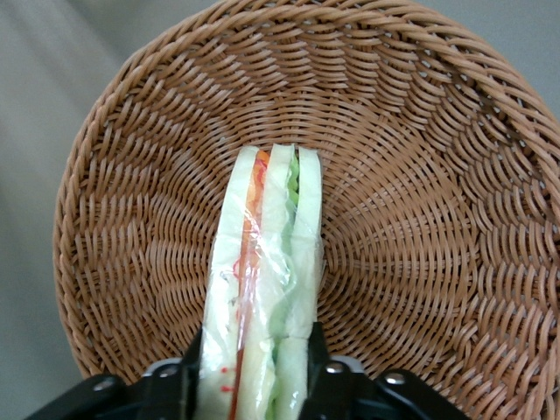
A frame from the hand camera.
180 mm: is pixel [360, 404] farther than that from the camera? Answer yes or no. No
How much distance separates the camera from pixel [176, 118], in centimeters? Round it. 22 cm
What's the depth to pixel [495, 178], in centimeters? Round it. 17 cm
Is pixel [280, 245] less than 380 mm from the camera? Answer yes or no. Yes
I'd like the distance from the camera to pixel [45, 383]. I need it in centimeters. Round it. 29 cm
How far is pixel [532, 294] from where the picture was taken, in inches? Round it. 7 in
